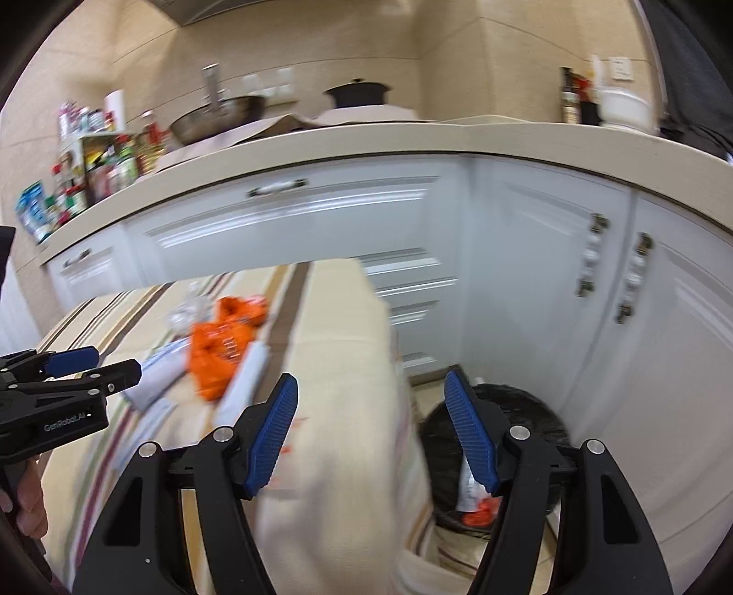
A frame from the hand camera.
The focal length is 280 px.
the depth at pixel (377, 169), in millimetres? Close to 513 mm.
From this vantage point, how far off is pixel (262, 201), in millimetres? Estimated at 502 mm.
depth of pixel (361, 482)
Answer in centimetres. 14.2 cm or so.
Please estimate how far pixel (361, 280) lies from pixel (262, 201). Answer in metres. Just about 0.299 m.
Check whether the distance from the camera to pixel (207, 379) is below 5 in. no
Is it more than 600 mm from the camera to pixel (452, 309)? yes
